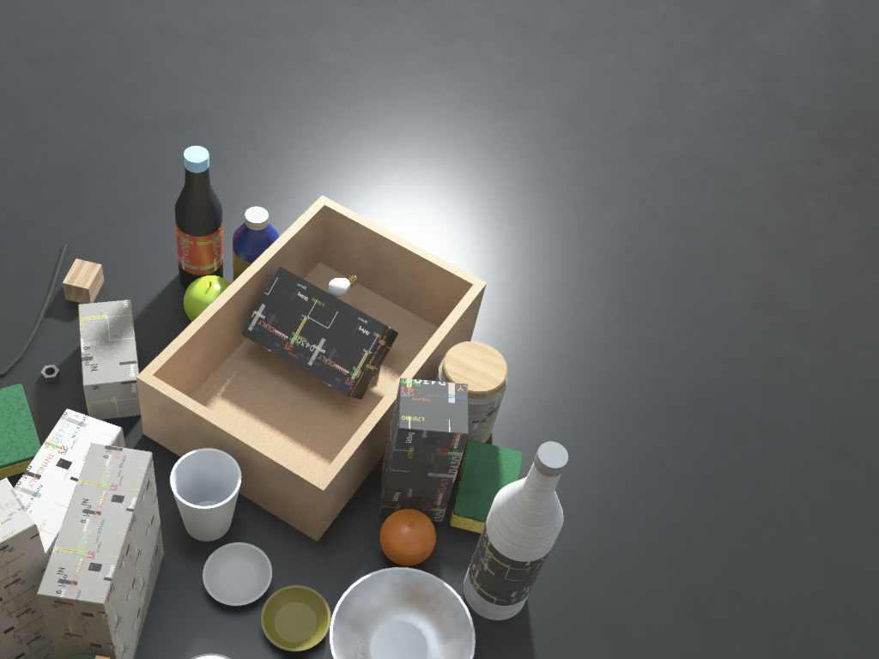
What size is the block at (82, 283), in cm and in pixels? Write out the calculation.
Physical span: about 5.5 cm
Opposite edges: (78, 302), (87, 262)
Span in pixels = sqrt((87 - 78)^2 + (302 - 262)^2) = 41 px
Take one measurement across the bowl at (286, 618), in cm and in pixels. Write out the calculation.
Physical span: about 7.6 cm
Opposite edges: (261, 618), (330, 618)
Span in pixels = 330 - 261 = 69 px
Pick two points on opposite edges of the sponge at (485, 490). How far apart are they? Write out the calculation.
Physical span: about 11.2 cm
Opposite edges: (476, 531), (496, 446)
Span in pixels = sqrt((496 - 476)^2 + (531 - 446)^2) = 87 px
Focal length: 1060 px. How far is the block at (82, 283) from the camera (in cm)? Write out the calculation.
Distance = focal length * physical span / span in pixels = 1060 * 5.5 / 41 = 142.2 cm
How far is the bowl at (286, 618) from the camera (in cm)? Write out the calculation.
Distance = focal length * physical span / span in pixels = 1060 * 7.6 / 69 = 116.8 cm
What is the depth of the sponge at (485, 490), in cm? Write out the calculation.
Distance = focal length * physical span / span in pixels = 1060 * 11.2 / 87 = 136.5 cm
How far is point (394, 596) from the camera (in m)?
1.22
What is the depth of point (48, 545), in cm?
113.7
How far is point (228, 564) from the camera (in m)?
1.22
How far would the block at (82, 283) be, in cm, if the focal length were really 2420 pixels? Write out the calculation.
Distance = focal length * physical span / span in pixels = 2420 * 5.5 / 41 = 324.6 cm
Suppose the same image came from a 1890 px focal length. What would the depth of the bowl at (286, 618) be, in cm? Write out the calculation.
Distance = focal length * physical span / span in pixels = 1890 * 7.6 / 69 = 208.2 cm
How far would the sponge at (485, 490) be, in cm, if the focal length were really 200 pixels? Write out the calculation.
Distance = focal length * physical span / span in pixels = 200 * 11.2 / 87 = 25.7 cm
